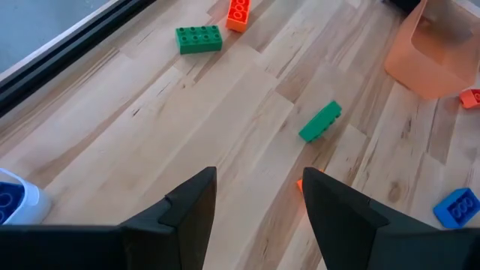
Printing this photo line by line beginning at the top, would the blue block at (459, 207) start printing earlier than the green block at (199, 40)? No
Panning a tight window horizontally from the blue block at (459, 207) toward the green block at (199, 40): is that a pan to the left or right? Left
Were the blue block at (459, 207) swapped with the green block at (199, 40), would the blue block at (459, 207) move toward the left side of the frame? Yes
